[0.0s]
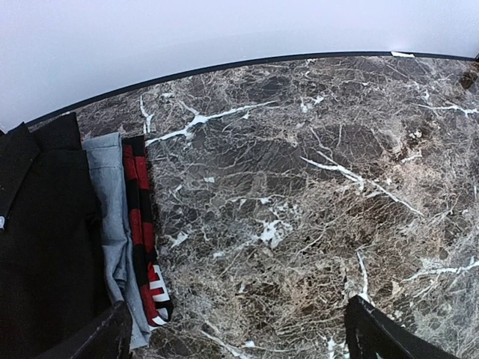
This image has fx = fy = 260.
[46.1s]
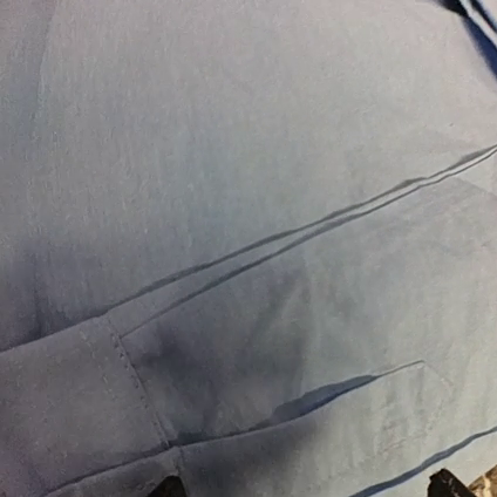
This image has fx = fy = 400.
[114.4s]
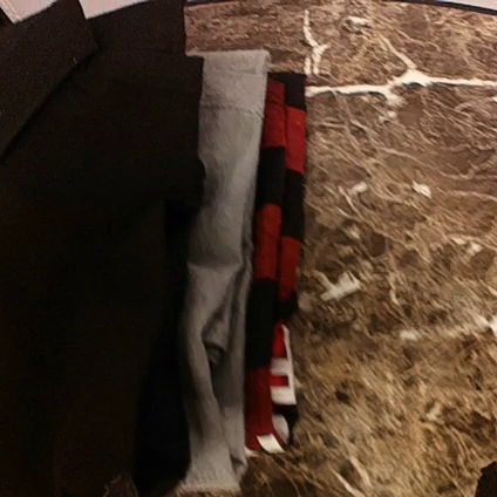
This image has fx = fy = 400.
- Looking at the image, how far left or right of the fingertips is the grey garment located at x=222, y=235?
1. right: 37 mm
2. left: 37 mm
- 2
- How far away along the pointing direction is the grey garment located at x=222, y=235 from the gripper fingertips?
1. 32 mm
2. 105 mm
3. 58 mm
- 2
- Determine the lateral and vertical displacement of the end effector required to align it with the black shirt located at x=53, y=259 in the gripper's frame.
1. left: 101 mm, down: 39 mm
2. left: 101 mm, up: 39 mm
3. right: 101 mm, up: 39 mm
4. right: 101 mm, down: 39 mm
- 2
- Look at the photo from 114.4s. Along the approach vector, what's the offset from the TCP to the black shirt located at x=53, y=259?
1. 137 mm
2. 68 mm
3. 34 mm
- 2
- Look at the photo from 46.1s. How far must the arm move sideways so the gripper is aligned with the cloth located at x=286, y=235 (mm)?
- Left: 7 mm.
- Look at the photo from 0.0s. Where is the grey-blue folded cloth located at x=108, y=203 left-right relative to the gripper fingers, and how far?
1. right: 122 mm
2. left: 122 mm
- 2
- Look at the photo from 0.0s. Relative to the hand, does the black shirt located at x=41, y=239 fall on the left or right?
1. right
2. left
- 2
